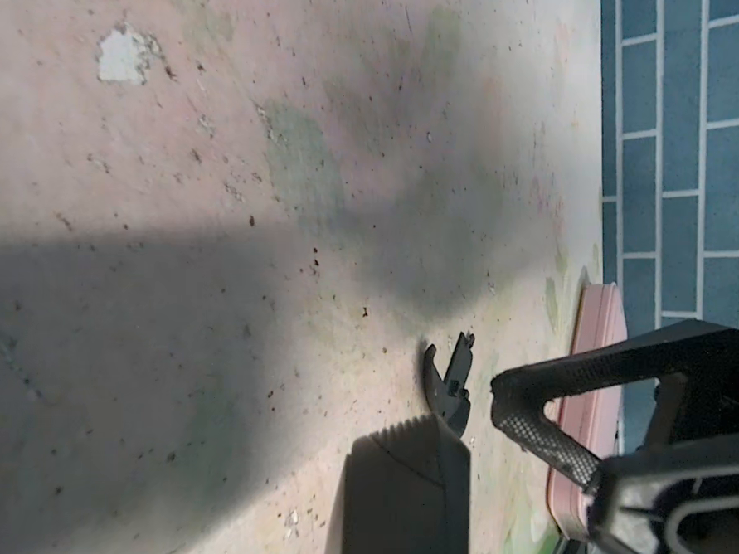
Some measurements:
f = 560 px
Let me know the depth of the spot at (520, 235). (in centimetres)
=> The spot at (520, 235) sits about 34.8 centimetres away.
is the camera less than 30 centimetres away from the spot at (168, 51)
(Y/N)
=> Y
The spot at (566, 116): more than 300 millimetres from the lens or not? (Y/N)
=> Y
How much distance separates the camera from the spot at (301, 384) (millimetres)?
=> About 172 millimetres from the camera.
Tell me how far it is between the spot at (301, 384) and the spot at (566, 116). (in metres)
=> They're about 0.347 metres apart.
